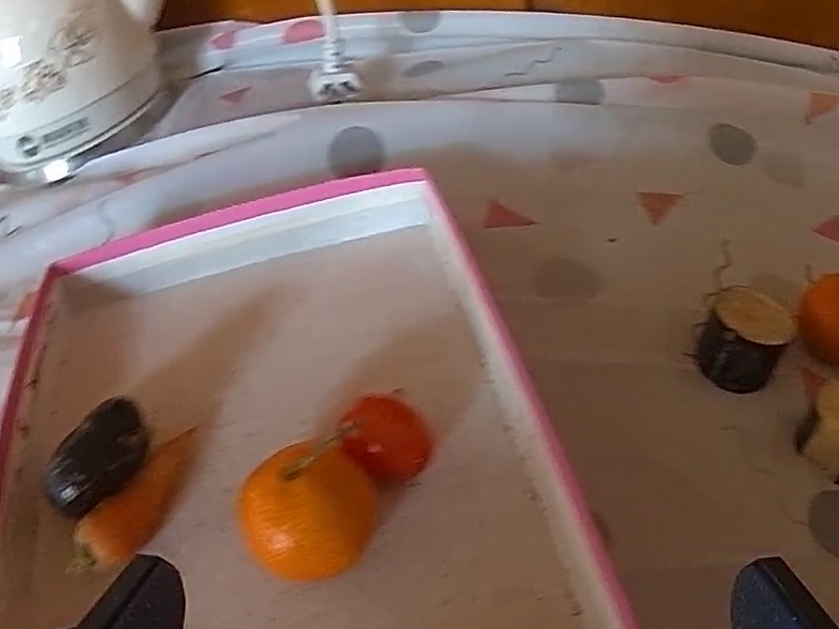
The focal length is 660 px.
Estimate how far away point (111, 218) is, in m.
0.323
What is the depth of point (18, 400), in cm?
21.8
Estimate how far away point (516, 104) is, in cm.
35.3
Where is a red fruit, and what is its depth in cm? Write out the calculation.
Position in the image: (381, 430)
Edge pixels: (350, 406), (423, 468)
Size in the image = sqrt((423 - 350)^2 + (468 - 406)^2) = 96 px
Physical size ≈ 3.0 cm
Distance from the camera = focal length * physical size / size in the image = 660 * 3.0 / 96 = 20.6 cm
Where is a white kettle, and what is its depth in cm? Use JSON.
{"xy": [54, 29], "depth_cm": 32.5}
